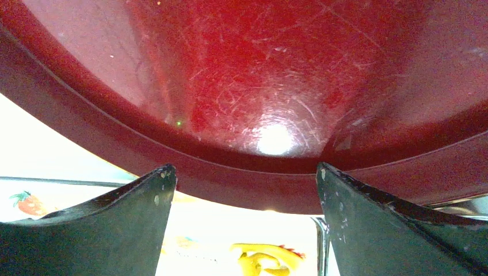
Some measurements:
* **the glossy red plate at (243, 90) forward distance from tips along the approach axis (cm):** 1.7
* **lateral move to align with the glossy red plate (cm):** 0.1 left
